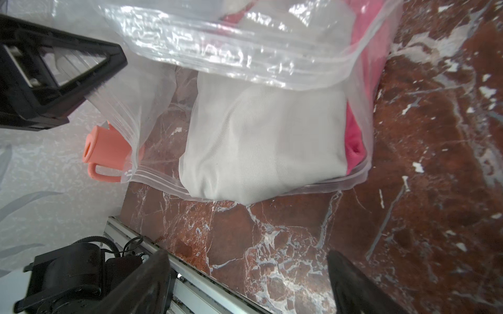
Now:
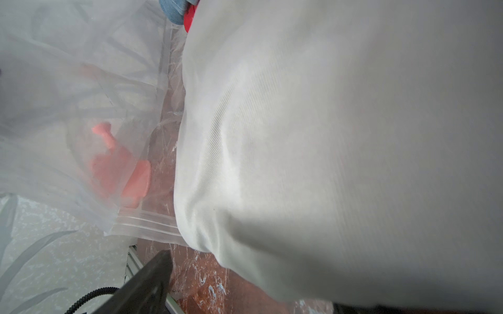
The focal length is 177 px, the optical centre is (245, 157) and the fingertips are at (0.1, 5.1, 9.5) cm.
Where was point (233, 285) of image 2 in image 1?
[216, 223]
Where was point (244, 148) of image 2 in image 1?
[242, 129]
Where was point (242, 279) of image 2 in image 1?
[223, 217]
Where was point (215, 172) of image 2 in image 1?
[221, 142]
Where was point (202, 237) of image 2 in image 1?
[205, 181]
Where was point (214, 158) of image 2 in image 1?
[223, 134]
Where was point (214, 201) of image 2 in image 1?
[218, 159]
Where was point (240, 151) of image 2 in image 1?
[240, 131]
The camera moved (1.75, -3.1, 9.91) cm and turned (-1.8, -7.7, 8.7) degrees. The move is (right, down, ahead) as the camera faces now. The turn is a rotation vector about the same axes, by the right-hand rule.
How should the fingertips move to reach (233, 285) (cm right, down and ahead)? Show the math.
In image 1: (216, 223)
Lens distortion: small
With the camera's turn undone = (216, 223) rotated by (1.8, 7.7, -8.7) degrees = (250, 218)
Parallax in y = 218 - 285 = -67 px
Pixels from centre = 218 - 157 = 61 px
Depth = (focal length × move down - pixels from centre × move ahead) / parallax = (177 × (-3.1) - 61 × 9.91) / (-67) = (-548.7 - 604.51) / (-67) = -1153.21 / (-67) = 17.2 cm
Right of the camera ≈ -1.2 cm
Down from the camera ≈ 11.6 cm
Offset = (right, down, depth) - fingertips = (-1.2, 11.6, 17.2) - (0.1, 5.1, 9.5) = (-1.3, 6.5, 7.7) cm
If I closed now, would that point be between the fingertips? no
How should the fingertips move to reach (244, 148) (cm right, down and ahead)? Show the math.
In image 1: (242, 129)
Lens distortion: small, but non-square pixels can throw off triangulation
Depth by eye ≈ 8.6 cm
Right of the camera = (x - centre x) × depth / focal length = (244 - 245) × 8.6 / 177 = 0.0 cm
Down from the camera = (y - centre y) × depth / focal length = (148 - 157) × 8.6 / 177 = -0.4 cm
Offset = (right, down, depth) - fingertips = (0.0, -0.4, 8.6) - (0.1, 5.1, 9.5) = (-0.1, -5.5, -0.9) cm
If I closed now, would that point be between the fingertips? no
